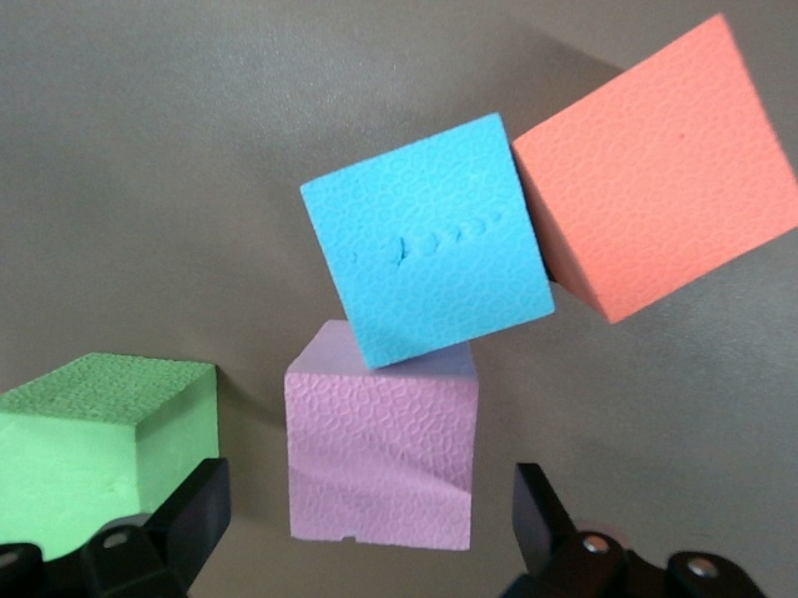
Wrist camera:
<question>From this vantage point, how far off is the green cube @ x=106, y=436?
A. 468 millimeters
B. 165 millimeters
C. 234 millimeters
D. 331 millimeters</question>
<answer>B</answer>
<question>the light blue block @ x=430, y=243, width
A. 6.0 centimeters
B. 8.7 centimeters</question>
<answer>A</answer>
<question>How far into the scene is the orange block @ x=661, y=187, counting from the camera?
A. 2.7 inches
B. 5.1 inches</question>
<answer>B</answer>
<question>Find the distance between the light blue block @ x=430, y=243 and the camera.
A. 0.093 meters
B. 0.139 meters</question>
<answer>B</answer>
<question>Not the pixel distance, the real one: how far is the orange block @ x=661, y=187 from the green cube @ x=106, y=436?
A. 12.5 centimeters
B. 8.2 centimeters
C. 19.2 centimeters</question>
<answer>C</answer>
